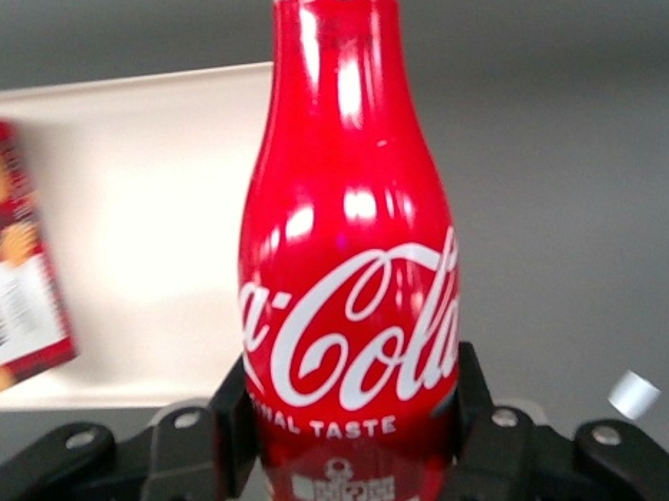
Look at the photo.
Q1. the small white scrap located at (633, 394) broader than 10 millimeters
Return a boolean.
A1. True

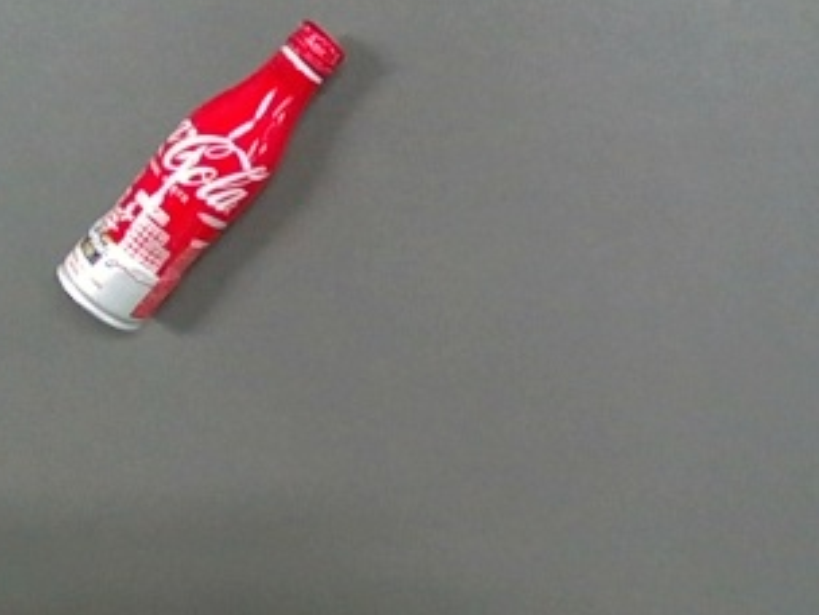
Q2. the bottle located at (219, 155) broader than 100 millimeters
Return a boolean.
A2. False

